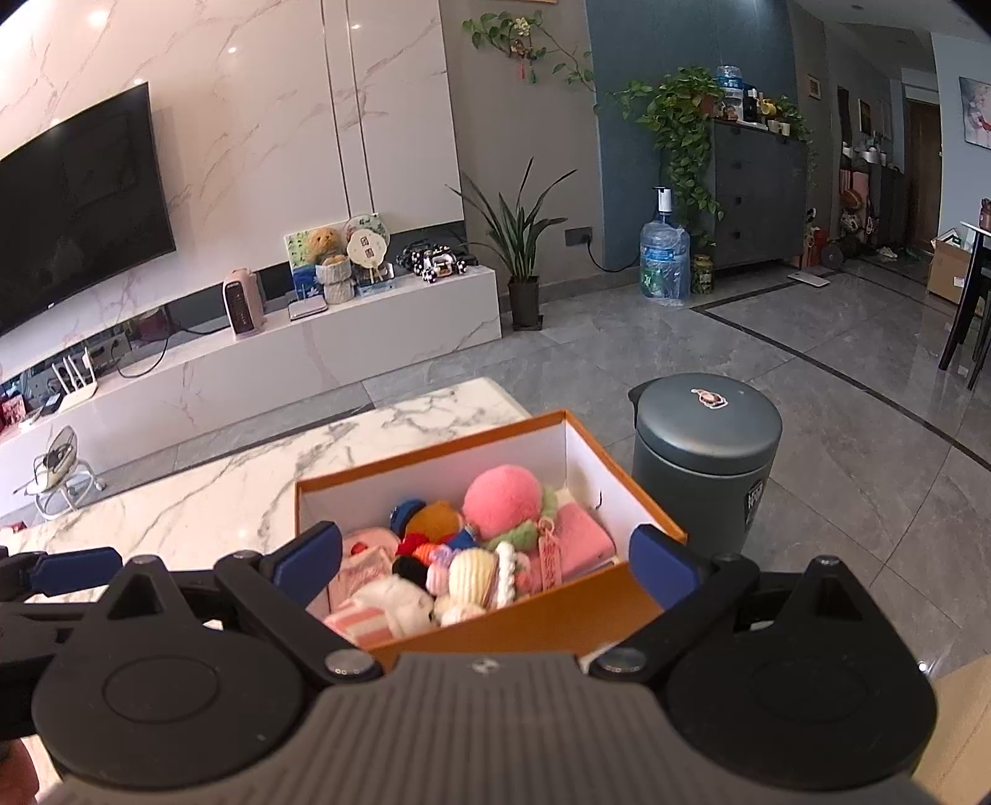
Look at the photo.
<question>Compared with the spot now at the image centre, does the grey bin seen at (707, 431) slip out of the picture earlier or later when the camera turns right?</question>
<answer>Later</answer>
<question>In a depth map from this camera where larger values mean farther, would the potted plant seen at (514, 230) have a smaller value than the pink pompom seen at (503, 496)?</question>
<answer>No</answer>
